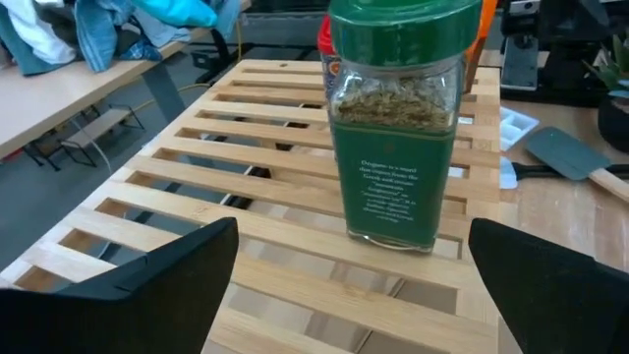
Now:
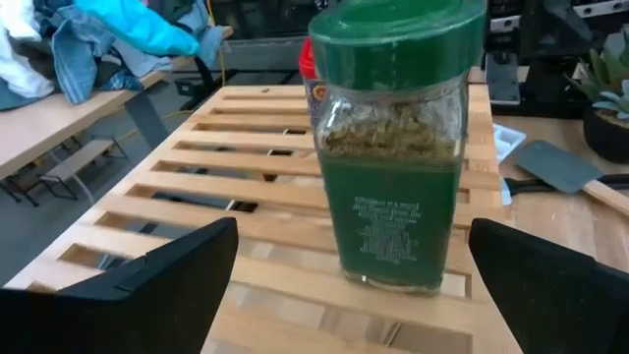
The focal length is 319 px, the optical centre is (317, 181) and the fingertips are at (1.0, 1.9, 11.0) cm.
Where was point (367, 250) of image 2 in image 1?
[369, 209]
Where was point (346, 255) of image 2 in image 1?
[351, 214]
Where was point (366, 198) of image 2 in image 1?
[370, 162]
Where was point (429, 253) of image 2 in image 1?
[424, 215]
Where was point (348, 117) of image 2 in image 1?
[358, 89]
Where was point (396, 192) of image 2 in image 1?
[397, 156]
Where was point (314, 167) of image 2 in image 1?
[328, 139]
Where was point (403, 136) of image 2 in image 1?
[405, 107]
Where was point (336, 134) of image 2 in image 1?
[348, 103]
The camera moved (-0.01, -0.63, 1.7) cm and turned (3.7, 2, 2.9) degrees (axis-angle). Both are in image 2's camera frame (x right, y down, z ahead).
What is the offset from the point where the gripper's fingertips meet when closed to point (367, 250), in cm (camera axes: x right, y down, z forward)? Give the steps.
Same point in image 1: (369, 209)
Lens distortion: small
Corrected for the turn = (369, 209) rotated by (-3.7, -2, -2.9) degrees = (360, 227)
Shift in y = 227 - 250 = -23 px
Pixels from centre = 227 - 181 = 46 px
Depth = (focal length * move down - pixels from centre * move ahead) / shift = (319 * (-0.63) - 46 * 1.7) / (-23) = (-200.97 - 78.2) / (-23) = -279.17 / (-23) = 12.1 cm
Right of the camera = (x - centre x) * depth / focal length = (367 - 317) * 12.1 / 319 = 1.9 cm
Down from the camera = (y - centre y) * depth / focal length = (250 - 181) * 12.1 / 319 = 2.6 cm
From the fingertips = (right, down, depth) - fingertips = (1.9, 2.6, 12.1) - (1.0, 1.9, 11.0) = (0.9, 0.7, 1.1) cm
Between the fingers? maybe
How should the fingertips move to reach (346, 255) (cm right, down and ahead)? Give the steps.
Same point in image 1: (351, 214)
Lens distortion: small
Corrected for the turn = (351, 214) rotated by (-3.7, -2, -2.9) degrees = (342, 233)
Shift in y = 233 - 255 = -22 px
Pixels from centre = 233 - 181 = 52 px
Depth = (focal length * move down - pixels from centre * move ahead) / shift = (319 * (-0.63) - 52 * 1.7) / (-22) = (-200.97 - 88.4) / (-22) = -289.37 / (-22) = 13.2 cm
Right of the camera = (x - centre x) * depth / focal length = (346 - 317) * 13.2 / 319 = 1.2 cm
Down from the camera = (y - centre y) * depth / focal length = (255 - 181) * 13.2 / 319 = 3.1 cm
From the fingertips = (right, down, depth) - fingertips = (1.2, 3.1, 13.2) - (1.0, 1.9, 11.0) = (0.2, 1.2, 2.2) cm
Between the fingers? no
